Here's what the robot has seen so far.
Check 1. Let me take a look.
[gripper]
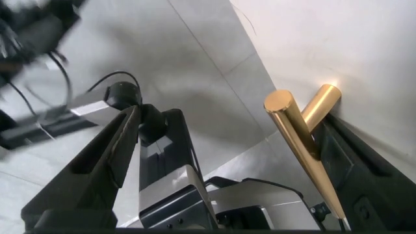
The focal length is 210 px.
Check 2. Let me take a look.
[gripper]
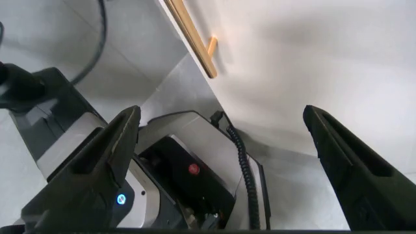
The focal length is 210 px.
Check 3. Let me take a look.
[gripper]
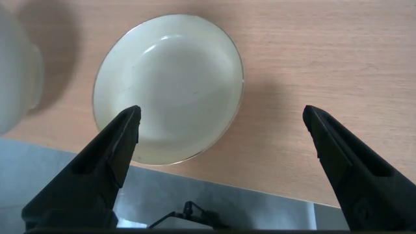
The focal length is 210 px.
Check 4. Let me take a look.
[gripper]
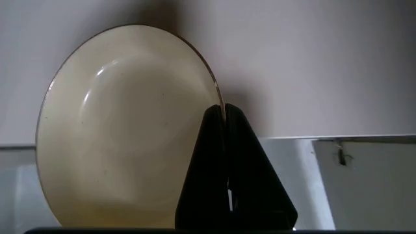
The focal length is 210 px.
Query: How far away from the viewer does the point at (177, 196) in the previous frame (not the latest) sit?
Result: about 0.928 m
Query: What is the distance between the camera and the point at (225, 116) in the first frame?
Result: about 0.804 m
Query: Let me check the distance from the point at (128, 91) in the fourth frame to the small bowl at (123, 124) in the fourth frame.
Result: about 0.026 m
